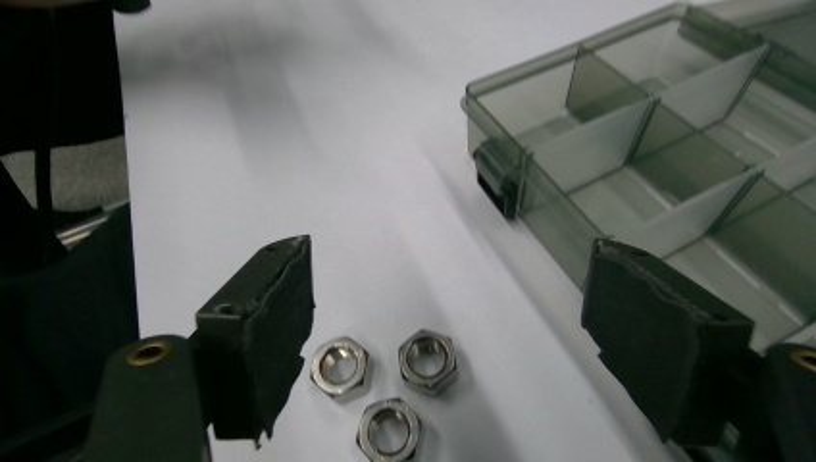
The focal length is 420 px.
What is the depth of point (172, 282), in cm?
20.0
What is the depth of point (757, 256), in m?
0.160
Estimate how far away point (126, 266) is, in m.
0.307
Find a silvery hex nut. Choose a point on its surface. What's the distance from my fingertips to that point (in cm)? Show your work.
Where the fingertips would meet: at (440, 255), depth ≈ 11.2 cm
Silvery hex nut: at (389, 409), depth ≈ 14.7 cm
Forward = object depth − fingertip depth = 14.7 − 11.2 = 3.5 cm
Right of the fingertips ≈ -1.5 cm
Down from the fingertips ≈ 5.6 cm
Distance = √(forward² + right² + down²) = √(3.5² + (-1.5)² + 5.6²) = 6.8 cm
